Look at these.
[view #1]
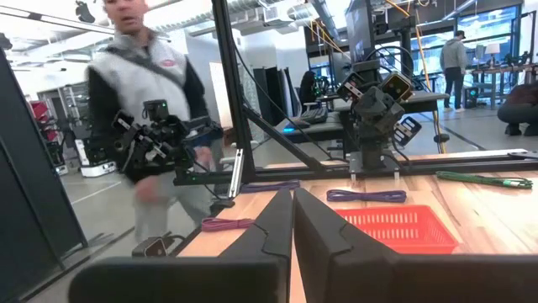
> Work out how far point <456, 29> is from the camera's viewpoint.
Approximately 4.41 metres.
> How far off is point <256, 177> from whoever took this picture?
About 0.84 metres from the camera.
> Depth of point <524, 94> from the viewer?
About 3.35 metres.
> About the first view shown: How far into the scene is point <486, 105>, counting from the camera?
About 4.61 metres.
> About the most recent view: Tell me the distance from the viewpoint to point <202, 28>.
About 4.82 metres from the camera.
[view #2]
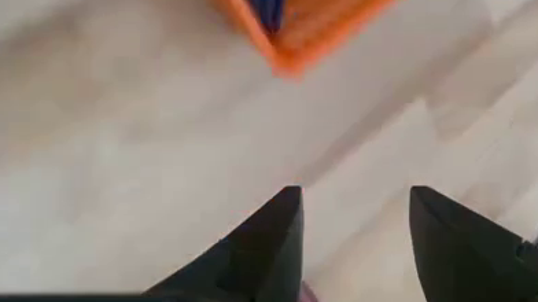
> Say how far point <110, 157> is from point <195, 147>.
Roughly 0.04 metres.
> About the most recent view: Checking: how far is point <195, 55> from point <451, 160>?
Around 0.19 metres.
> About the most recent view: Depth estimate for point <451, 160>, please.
Close to 0.30 metres.
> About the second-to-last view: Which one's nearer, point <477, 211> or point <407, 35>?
Point <477, 211>, it seems.
